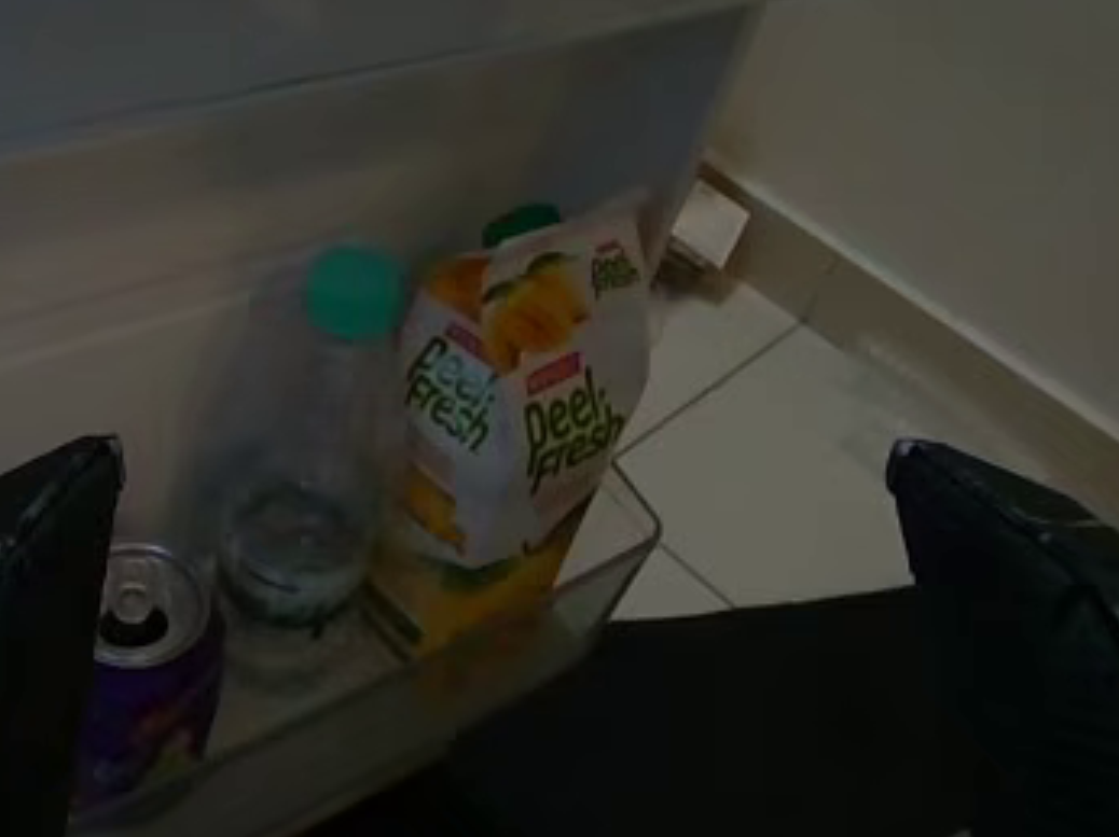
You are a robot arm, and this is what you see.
Would the packet make it through a 160 mm-wide passage? Yes
Compute the depth of the bottle in camera coordinates. Answer in millimetres. Looks like 489 mm.
How broad is the bottle? Answer in millimetres. Around 51 mm across.
Give the depth of the packet relative to the camera. Answer in millimetres. About 470 mm from the camera.
